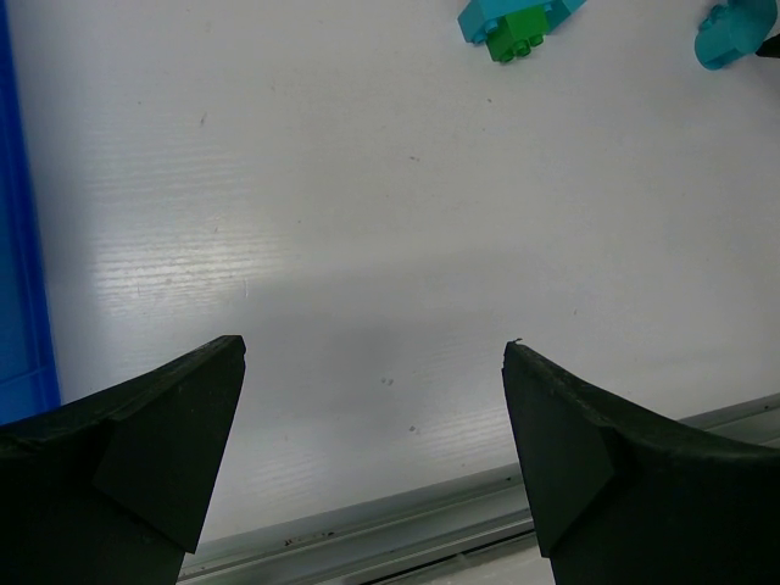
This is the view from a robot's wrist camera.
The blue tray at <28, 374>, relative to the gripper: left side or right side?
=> left
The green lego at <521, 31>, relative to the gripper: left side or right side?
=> right
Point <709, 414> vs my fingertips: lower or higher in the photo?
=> lower
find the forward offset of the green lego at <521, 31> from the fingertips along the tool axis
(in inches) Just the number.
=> 10.8
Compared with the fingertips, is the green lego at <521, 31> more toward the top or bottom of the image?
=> top
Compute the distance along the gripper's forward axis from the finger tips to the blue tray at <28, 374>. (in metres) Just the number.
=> 0.042
